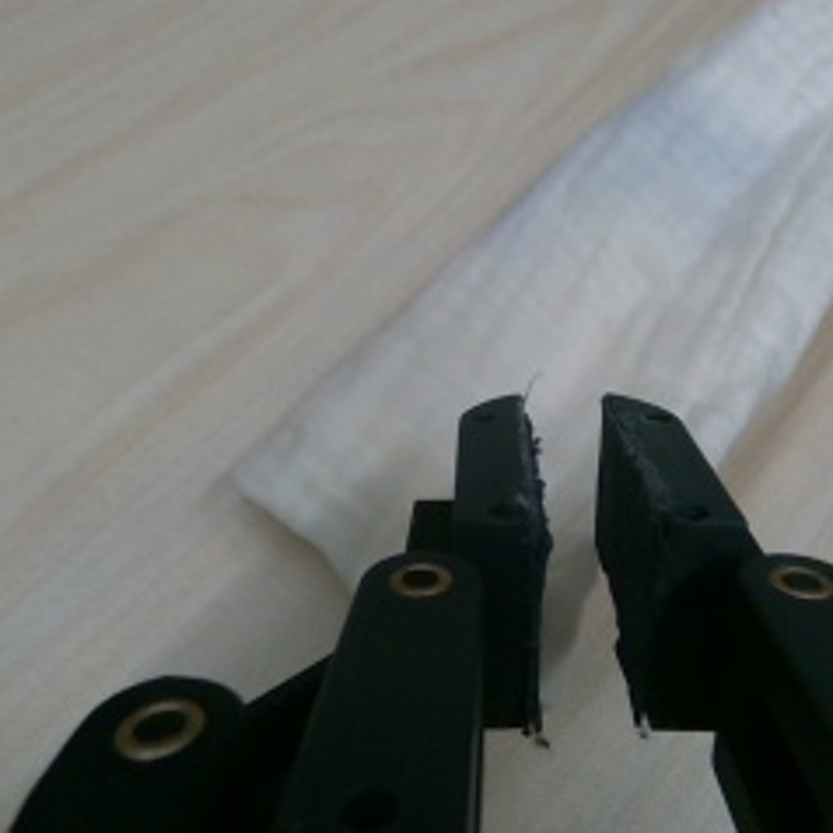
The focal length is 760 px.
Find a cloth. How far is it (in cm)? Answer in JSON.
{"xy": [649, 285], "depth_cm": 17.5}
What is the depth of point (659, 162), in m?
0.187
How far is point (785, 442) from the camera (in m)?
0.166
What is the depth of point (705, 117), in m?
0.193
